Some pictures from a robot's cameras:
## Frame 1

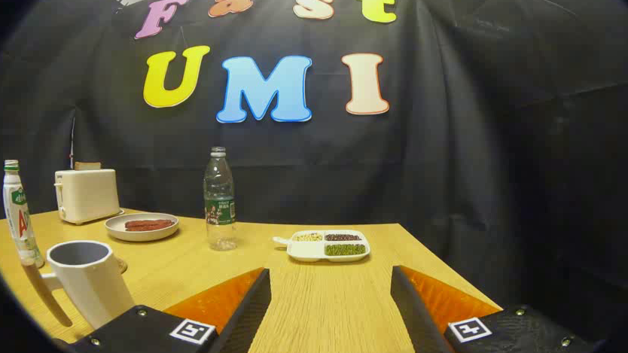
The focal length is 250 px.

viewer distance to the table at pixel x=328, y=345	0.176 metres.
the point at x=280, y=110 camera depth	0.821 metres.
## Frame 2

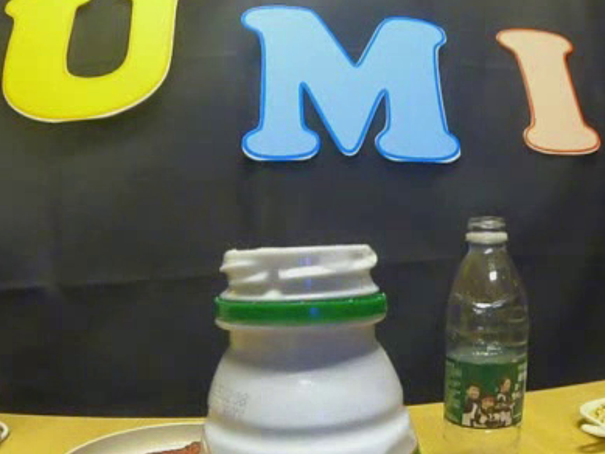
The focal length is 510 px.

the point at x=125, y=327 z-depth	0.610 metres.
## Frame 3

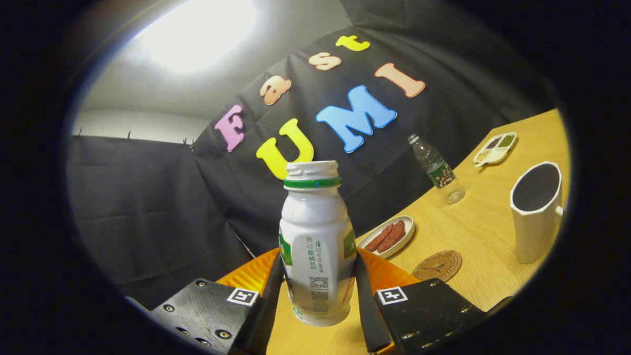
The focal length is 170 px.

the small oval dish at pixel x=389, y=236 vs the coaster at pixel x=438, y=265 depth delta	0.198 metres.
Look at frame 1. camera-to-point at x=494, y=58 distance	0.617 metres.
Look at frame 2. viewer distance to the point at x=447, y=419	0.310 metres.
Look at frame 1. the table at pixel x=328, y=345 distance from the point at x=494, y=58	1.026 metres.
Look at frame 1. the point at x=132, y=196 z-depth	0.766 metres.
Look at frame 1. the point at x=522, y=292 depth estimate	0.513 metres.
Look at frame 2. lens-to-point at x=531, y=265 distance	0.735 metres.
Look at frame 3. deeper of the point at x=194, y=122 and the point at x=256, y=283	The point at x=194, y=122.
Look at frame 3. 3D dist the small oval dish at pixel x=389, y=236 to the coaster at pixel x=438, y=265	0.198 metres.
